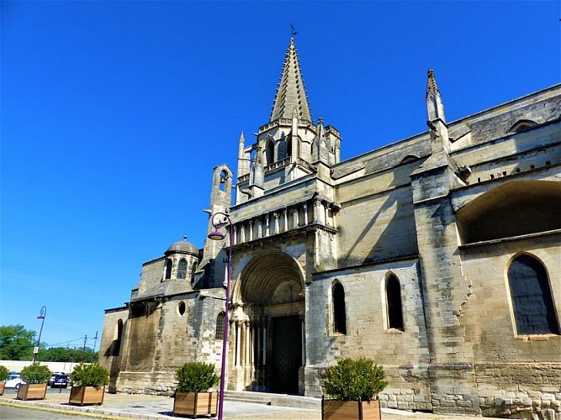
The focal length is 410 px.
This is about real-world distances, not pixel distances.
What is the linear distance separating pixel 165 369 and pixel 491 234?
697 inches

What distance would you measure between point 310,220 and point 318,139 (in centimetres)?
572

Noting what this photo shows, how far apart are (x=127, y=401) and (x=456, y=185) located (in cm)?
1713

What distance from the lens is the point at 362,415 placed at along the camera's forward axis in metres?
9.67

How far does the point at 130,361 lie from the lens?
24922 millimetres

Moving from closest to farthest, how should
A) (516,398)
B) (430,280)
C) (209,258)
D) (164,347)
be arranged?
1. (516,398)
2. (430,280)
3. (164,347)
4. (209,258)

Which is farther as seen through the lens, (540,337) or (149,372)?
(149,372)

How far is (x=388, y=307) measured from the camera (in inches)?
616

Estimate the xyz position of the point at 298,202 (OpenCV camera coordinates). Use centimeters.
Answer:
(88, -40, 2044)

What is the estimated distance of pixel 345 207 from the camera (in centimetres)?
2073

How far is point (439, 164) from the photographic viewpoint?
15.7 meters

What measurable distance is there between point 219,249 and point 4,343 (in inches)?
2481

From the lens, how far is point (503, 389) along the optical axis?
482 inches

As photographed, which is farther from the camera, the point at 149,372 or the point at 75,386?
the point at 149,372

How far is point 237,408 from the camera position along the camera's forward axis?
1552cm

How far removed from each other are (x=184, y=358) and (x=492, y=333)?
15139 mm

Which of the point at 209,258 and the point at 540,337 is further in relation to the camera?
the point at 209,258

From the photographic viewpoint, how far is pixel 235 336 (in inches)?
854

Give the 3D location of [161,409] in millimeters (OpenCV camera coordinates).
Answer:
(-4373, 7366, 15172)

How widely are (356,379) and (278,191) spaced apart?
519 inches

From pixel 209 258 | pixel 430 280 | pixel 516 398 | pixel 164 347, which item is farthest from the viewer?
pixel 209 258

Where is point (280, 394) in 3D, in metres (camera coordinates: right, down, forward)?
(0.00, 8.16, 18.19)

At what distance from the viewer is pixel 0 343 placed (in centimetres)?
6919
